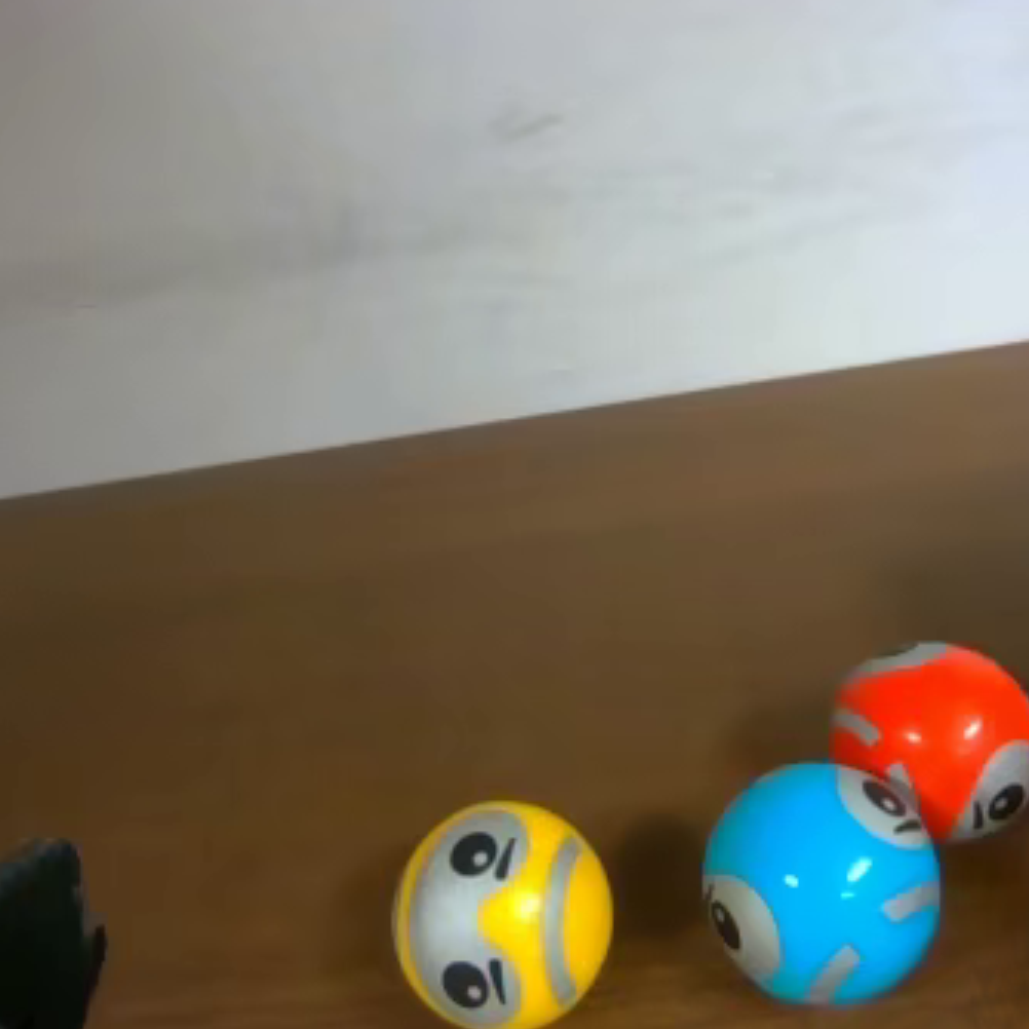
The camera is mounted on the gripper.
**Suppose the wrist-camera picture is spun 180 degrees. Of the orange ball seen at (935, 725) or the blue ball seen at (817, 885), which ends up closer to the image's bottom?**
the orange ball

**Taking min over x of the image's centre point and the orange ball seen at (935, 725), which would be picked, the object or the centre?**
the centre

